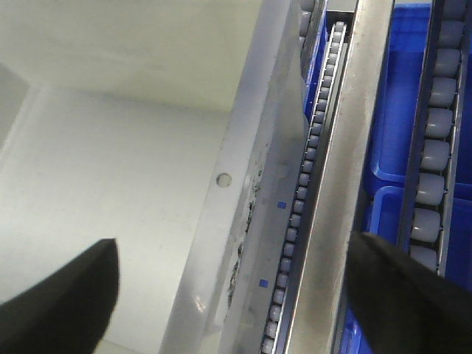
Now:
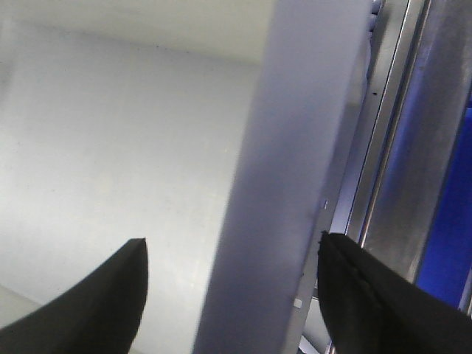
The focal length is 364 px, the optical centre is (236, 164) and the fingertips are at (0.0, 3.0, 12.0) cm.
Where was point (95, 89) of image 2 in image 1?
[109, 132]
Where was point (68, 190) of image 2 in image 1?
[76, 209]
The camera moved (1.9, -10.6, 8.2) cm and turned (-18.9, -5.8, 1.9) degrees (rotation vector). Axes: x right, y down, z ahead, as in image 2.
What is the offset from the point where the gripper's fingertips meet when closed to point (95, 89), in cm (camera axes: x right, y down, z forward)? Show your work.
Same point in image 1: (109, 132)
Lens distortion: small
With the camera's turn undone = (109, 132) rotated by (18.9, 5.8, -1.9) degrees = (137, 10)
Disparity in y = 10 - 89 = -79 px
Pixels from centre = 10 - 164 = -154 px
Depth = (focal length * move down - pixels from centre * move ahead) / disparity = (364 * (-10.6) - (-154) * 8.2) / (-79) = (-3858.4 - (-1262.8)) / (-79) = -2595.6 / (-79) = 32.9 cm
Right of the camera = (x - centre x) * depth / focal length = (95 - 236) * 32.9 / 364 = -12.7 cm
Down from the camera = (y - centre y) * depth / focal length = (89 - 164) * 32.9 / 364 = -6.8 cm
Offset = (right, down, depth) - fingertips = (-12.7, -6.8, 32.9) - (0.0, 3.0, 12.0) = (-12.7, -9.8, 20.9) cm
Would the fingertips close on that exact spot? no
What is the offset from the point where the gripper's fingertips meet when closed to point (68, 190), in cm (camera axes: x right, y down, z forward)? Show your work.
Same point in image 1: (76, 209)
Lens distortion: small
With the camera's turn undone = (76, 209) rotated by (18.9, 5.8, -1.9) degrees = (116, 93)
Disparity in y = 93 - 190 = -97 px
Pixels from centre = 93 - 164 = -71 px
Depth = (focal length * move down - pixels from centre * move ahead) / disparity = (364 * (-10.6) - (-71) * 8.2) / (-97) = (-3858.4 - (-582.2)) / (-97) = -3276.2 / (-97) = 33.8 cm
Right of the camera = (x - centre x) * depth / focal length = (68 - 236) * 33.8 / 364 = -15.6 cm
Down from the camera = (y - centre y) * depth / focal length = (190 - 164) * 33.8 / 364 = 2.4 cm
Offset = (right, down, depth) - fingertips = (-15.6, 2.4, 33.8) - (0.0, 3.0, 12.0) = (-15.6, -0.6, 21.8) cm
Would the fingertips close on that exact spot? no
